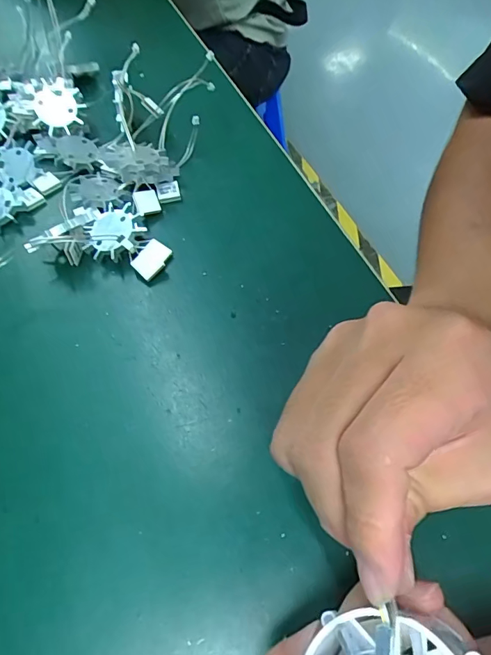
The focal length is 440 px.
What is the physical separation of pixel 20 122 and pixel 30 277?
13.9 centimetres

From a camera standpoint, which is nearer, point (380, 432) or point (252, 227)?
point (380, 432)

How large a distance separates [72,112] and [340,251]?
223mm

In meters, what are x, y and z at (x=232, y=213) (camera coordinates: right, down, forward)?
(-0.009, -0.081, 0.315)

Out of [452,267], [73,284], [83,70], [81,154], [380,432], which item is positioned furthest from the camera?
[83,70]

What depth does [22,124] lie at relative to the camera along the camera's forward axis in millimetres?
338

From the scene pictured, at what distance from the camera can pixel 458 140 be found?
1.005 ft

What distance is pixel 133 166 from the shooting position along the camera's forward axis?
0.298m

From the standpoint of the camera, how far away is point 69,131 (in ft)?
1.083

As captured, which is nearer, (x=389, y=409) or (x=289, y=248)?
(x=389, y=409)

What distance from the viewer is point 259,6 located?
2.323 ft

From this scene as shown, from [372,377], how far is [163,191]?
0.228m

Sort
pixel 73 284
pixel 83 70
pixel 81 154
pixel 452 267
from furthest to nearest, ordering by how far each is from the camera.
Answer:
pixel 83 70
pixel 81 154
pixel 73 284
pixel 452 267

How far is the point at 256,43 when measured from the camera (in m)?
0.743

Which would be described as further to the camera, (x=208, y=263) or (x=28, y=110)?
(x=28, y=110)

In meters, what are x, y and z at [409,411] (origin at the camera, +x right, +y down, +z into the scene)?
(0.045, 0.023, 0.122)

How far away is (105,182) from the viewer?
31.5cm

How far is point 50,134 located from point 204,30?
489 millimetres

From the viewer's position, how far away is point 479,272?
0.733 ft

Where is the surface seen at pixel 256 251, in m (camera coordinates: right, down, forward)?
(0.007, -0.051, 0.295)

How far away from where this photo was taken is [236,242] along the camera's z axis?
0.984 feet

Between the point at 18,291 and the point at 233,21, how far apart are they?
2.116ft
